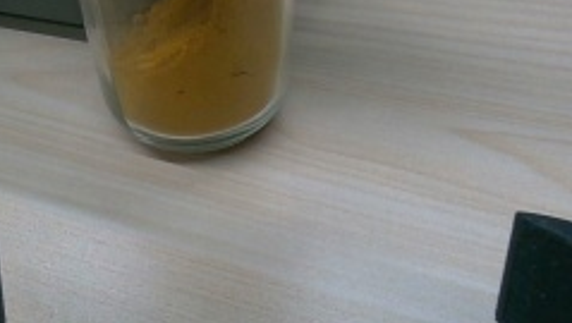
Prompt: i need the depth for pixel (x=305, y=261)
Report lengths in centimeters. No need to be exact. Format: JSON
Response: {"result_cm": 14}

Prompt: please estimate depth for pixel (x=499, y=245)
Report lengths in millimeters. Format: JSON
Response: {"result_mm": 144}

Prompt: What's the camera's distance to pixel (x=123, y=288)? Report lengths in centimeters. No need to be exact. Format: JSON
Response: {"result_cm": 13}

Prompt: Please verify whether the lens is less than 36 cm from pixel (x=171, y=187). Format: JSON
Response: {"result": true}

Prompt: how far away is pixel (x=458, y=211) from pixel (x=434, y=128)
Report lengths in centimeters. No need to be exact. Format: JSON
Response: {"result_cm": 3}

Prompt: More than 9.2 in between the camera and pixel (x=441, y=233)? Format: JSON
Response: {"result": false}

